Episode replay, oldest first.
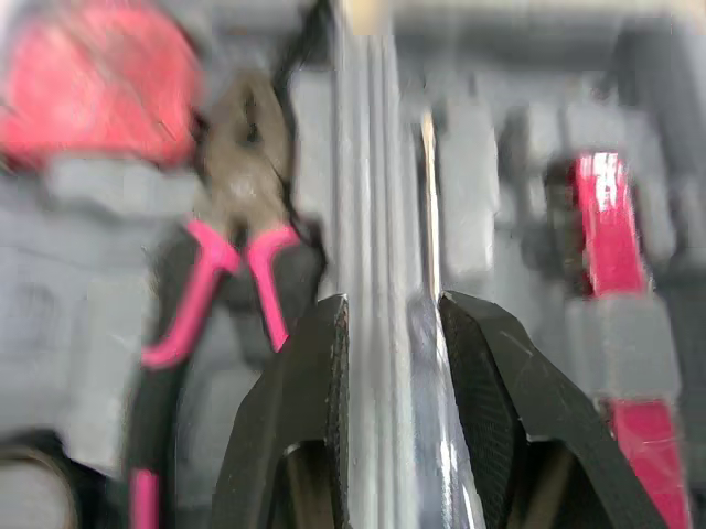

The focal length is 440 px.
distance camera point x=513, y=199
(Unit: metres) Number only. 0.146
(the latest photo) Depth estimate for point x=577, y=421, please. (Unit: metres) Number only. 0.060
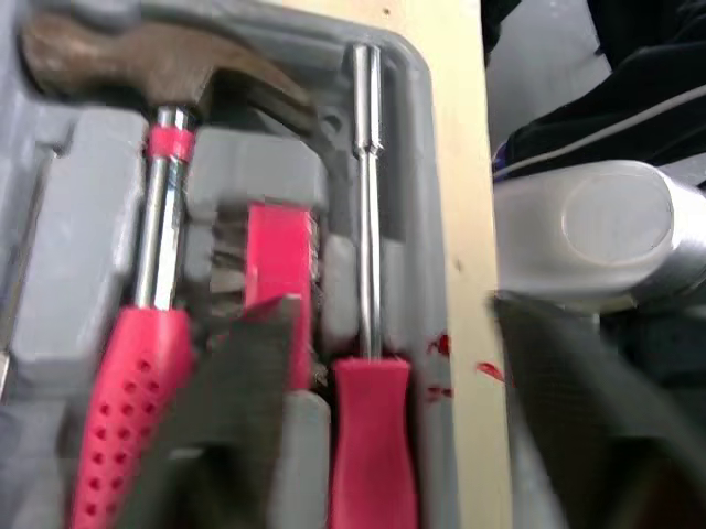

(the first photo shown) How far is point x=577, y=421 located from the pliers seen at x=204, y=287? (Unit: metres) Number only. 0.099
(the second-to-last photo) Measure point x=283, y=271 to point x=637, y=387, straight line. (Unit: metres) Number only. 0.106
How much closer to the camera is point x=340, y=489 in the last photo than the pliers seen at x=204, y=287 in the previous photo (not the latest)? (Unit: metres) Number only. 0.027
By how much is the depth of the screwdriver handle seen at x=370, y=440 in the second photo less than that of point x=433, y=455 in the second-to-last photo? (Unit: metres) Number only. 0.022
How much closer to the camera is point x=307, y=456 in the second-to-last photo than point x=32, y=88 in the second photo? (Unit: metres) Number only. 0.050
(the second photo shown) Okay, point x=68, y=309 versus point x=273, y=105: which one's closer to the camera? point x=68, y=309
